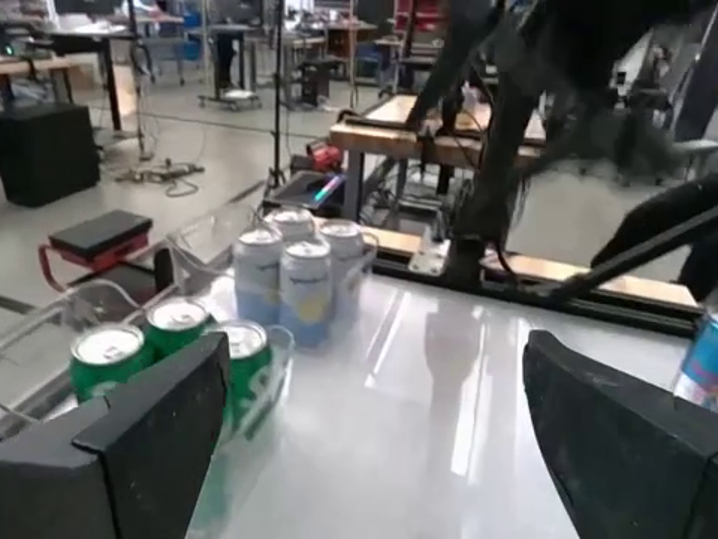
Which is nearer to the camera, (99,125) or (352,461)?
(352,461)

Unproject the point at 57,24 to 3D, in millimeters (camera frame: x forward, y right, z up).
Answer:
(3734, -2413, 1957)

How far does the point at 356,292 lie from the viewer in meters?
0.65

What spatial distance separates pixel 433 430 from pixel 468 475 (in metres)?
0.06

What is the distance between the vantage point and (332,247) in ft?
1.96

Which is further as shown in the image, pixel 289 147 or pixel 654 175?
pixel 289 147

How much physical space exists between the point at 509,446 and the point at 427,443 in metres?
0.08

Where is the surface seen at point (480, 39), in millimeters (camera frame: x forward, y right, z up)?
(280, 69, 131)

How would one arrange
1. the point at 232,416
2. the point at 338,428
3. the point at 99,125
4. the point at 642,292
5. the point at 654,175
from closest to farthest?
the point at 654,175 < the point at 232,416 < the point at 338,428 < the point at 642,292 < the point at 99,125

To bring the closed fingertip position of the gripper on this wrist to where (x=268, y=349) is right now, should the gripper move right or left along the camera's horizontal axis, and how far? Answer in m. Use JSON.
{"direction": "left", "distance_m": 0.083}

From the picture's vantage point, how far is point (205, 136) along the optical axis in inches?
193.37

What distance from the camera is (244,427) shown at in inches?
14.75

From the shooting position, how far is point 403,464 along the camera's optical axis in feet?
1.53

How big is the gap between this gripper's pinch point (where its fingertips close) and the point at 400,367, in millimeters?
498

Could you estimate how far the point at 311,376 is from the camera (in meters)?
0.57

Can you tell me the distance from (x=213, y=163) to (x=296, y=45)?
6.347 ft

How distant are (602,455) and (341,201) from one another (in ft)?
6.83

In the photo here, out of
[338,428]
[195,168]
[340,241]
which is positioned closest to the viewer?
[338,428]

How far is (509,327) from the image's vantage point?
0.70 m

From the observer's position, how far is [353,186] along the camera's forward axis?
1.93m

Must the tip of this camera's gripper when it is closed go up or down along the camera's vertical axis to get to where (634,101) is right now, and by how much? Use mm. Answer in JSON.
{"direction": "up", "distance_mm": 114}

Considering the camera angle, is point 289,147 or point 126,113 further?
point 126,113

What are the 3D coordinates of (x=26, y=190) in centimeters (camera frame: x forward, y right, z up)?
(311.2, -223.0, 52.5)

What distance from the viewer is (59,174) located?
10.599ft

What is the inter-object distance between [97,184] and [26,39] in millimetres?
1187

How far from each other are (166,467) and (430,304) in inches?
26.55

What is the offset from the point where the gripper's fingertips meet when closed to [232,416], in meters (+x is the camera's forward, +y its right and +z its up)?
(0.259, -0.102, -0.094)
